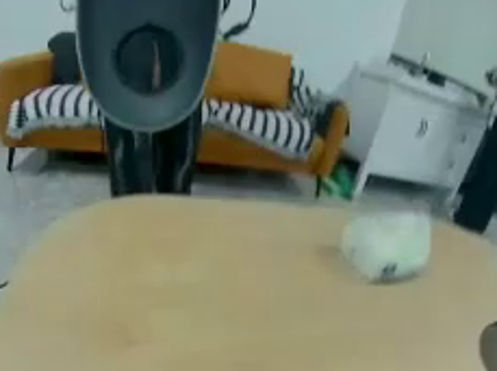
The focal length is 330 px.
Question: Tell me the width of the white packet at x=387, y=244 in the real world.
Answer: 4.6 inches

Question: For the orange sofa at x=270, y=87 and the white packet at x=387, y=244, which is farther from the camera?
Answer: the orange sofa

